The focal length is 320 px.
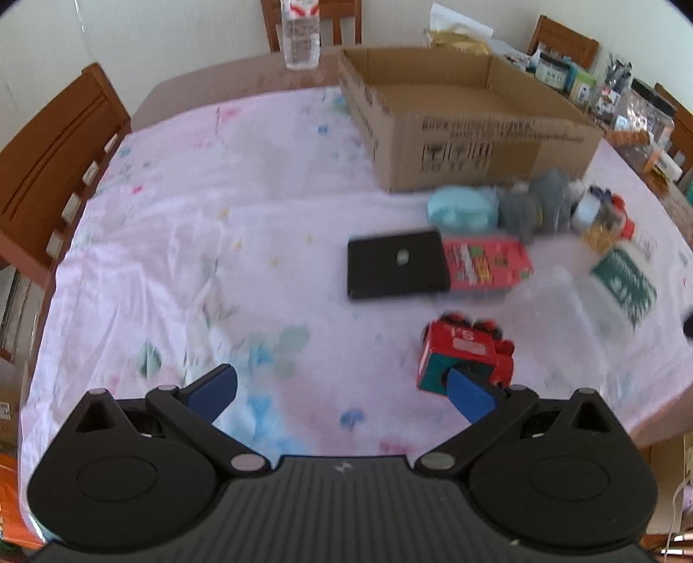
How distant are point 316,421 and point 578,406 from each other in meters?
0.14

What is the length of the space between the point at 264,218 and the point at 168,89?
50.5 cm

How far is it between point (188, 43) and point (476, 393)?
143.0 cm

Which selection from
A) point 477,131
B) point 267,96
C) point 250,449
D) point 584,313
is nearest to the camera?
point 250,449

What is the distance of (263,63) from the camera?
50.8cm

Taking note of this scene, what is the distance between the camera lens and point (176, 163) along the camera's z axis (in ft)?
1.01

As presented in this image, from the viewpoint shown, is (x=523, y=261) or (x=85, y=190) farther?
(x=85, y=190)

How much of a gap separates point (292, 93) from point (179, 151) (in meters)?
0.18

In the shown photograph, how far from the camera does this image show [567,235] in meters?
0.24

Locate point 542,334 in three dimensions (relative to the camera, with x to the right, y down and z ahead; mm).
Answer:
(139, 30, 193)

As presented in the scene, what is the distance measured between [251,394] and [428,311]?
123 millimetres

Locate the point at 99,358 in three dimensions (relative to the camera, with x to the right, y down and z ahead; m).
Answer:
(-0.180, 0.050, 0.186)

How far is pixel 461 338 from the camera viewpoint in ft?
0.48

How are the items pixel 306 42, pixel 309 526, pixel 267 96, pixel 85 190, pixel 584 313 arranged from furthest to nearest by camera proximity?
pixel 306 42
pixel 267 96
pixel 85 190
pixel 584 313
pixel 309 526

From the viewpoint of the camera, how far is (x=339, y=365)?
0.19m

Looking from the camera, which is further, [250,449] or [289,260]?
[289,260]

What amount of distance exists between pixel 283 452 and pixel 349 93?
1.167 ft

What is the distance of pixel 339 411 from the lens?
173mm

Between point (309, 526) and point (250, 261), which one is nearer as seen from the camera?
point (309, 526)

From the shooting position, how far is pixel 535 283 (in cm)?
16.5

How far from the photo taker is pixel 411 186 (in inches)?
10.33

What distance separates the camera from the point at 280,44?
96.9 cm

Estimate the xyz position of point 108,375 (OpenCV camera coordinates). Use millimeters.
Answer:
(-166, 60, 179)
